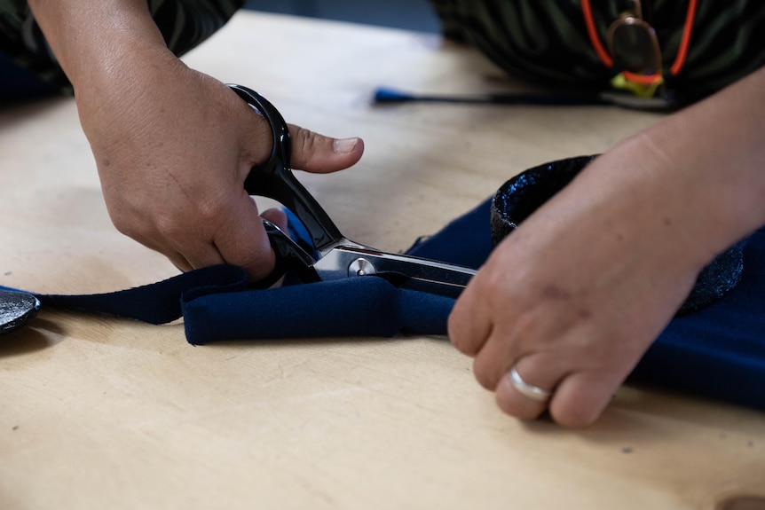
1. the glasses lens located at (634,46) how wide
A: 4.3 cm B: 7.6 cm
A
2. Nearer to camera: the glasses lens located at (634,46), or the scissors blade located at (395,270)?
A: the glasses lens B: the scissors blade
B
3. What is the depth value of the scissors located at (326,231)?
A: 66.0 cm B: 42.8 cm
A
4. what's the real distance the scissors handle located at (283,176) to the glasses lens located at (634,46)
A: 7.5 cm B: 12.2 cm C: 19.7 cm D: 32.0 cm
D
